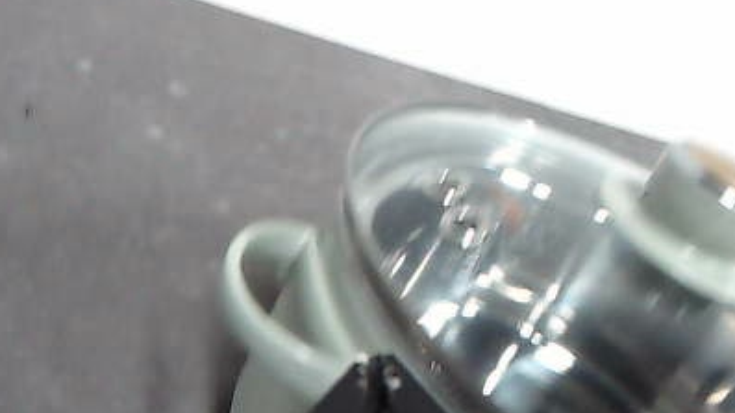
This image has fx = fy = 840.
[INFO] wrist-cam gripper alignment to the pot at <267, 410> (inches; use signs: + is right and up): [-1.5, -3.8]
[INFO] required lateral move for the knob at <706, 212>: right
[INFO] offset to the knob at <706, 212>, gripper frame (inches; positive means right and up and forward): [4.2, -0.9, 5.6]
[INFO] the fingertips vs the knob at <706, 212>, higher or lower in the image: lower
